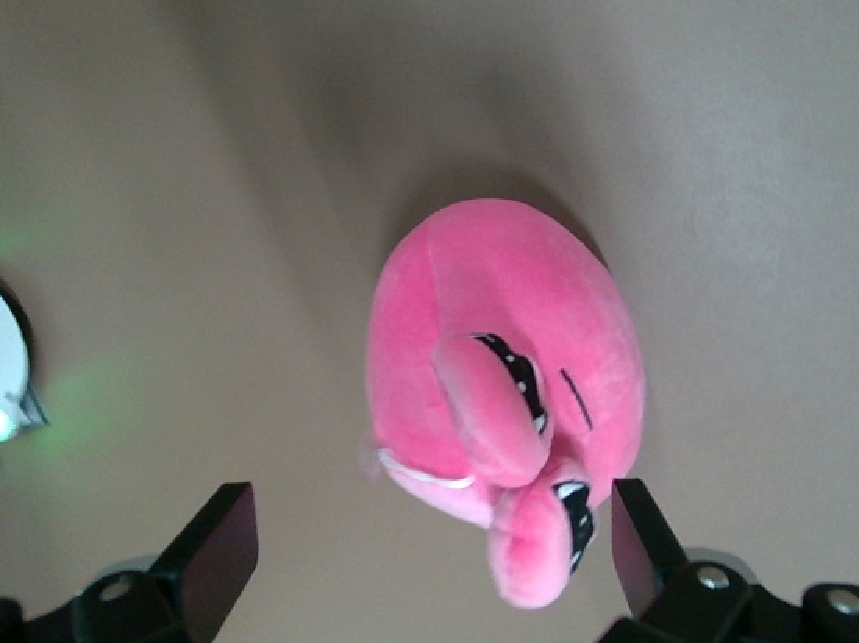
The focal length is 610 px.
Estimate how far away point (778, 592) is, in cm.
40.0
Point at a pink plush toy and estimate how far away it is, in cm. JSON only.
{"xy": [506, 369], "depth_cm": 23.2}
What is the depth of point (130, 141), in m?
0.450
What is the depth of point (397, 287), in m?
0.310
